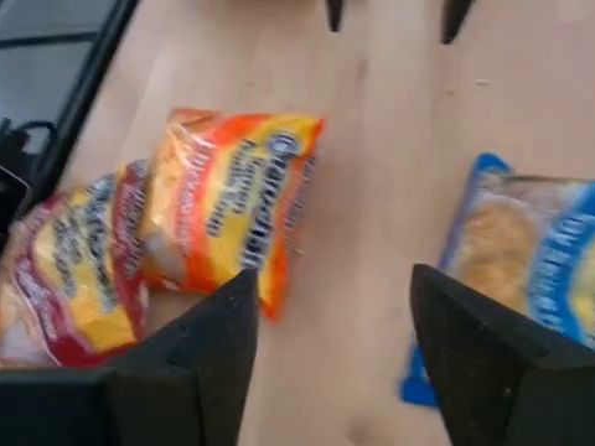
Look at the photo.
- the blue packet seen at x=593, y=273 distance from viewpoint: 0.178m.
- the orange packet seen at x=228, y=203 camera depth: 0.221m.
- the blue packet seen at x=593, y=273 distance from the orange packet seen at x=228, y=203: 0.177m.
